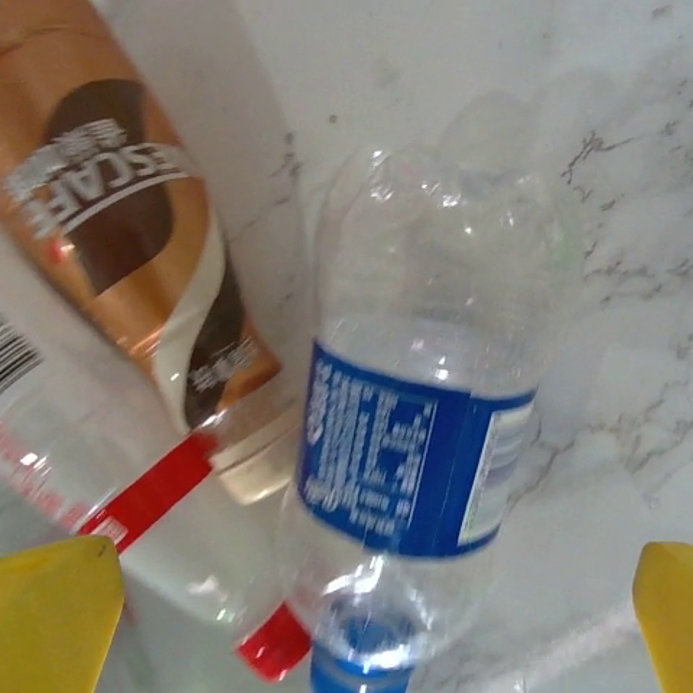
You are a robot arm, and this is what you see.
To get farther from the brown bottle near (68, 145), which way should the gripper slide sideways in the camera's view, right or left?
right
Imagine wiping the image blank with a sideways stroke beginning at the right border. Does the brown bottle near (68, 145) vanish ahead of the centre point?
no
